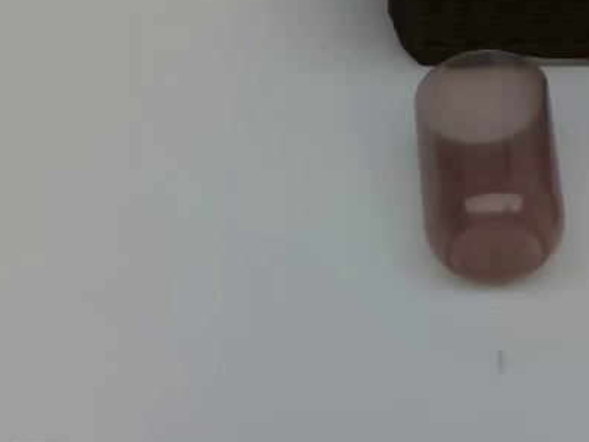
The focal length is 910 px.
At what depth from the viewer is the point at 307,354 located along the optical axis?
40.2 cm

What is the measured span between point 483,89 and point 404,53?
11.5 cm

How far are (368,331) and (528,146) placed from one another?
10.9 cm

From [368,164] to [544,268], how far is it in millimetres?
106

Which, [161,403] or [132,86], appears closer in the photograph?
[161,403]

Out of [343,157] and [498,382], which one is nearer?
[498,382]

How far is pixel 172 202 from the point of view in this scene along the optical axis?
0.464m

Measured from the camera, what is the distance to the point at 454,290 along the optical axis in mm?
419

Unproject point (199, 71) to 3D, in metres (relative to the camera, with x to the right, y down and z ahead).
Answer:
(-0.054, -0.085, 0.526)

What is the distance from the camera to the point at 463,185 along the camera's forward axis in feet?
1.291

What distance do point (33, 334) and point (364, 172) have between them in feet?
0.586

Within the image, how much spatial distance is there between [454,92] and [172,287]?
0.526 ft

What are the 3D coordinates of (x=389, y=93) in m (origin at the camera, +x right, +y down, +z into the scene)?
(0.053, -0.070, 0.506)

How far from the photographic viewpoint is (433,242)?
0.404 metres

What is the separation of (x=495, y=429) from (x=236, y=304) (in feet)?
0.425

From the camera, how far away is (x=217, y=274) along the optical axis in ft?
1.422

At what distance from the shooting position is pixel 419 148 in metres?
0.425

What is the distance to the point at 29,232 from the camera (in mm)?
458

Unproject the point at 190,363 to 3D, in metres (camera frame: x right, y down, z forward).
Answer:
(-0.046, 0.063, 0.403)

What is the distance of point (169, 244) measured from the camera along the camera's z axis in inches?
17.61

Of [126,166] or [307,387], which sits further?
[126,166]
